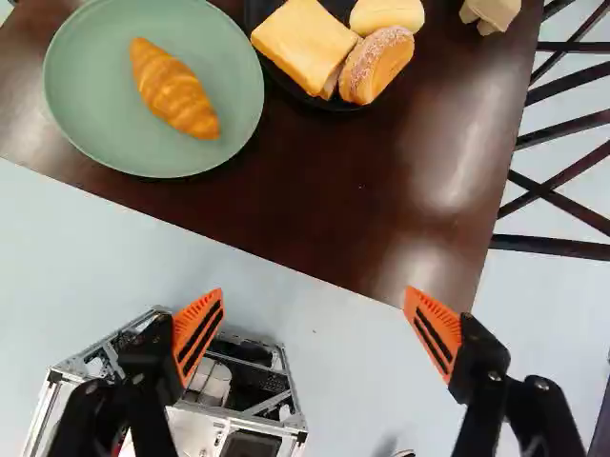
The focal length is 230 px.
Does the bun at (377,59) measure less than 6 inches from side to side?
yes
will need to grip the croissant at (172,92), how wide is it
2.7 inches
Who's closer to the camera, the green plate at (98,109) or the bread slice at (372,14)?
the green plate
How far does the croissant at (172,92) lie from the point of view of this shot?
10.1 inches
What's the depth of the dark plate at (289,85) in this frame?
12.7 inches
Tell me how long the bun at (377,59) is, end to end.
4.9 inches
